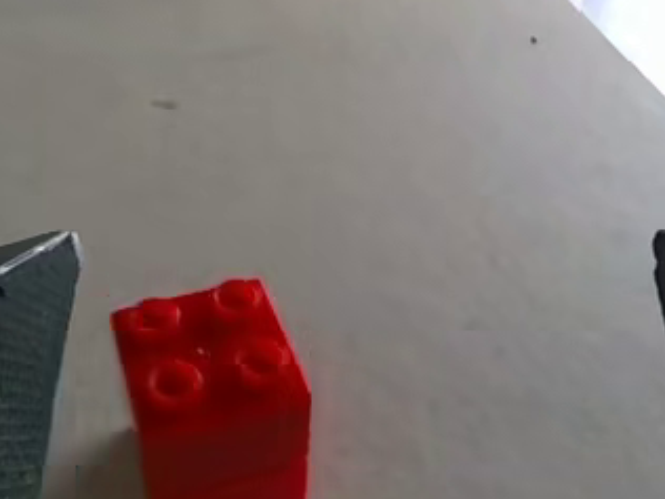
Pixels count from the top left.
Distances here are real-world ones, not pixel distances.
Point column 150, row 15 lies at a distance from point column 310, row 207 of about 12.5 cm.
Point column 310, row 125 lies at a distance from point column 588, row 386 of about 11.7 cm.
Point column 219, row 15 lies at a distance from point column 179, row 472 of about 20.9 cm.
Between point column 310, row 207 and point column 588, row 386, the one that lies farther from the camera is point column 310, row 207.
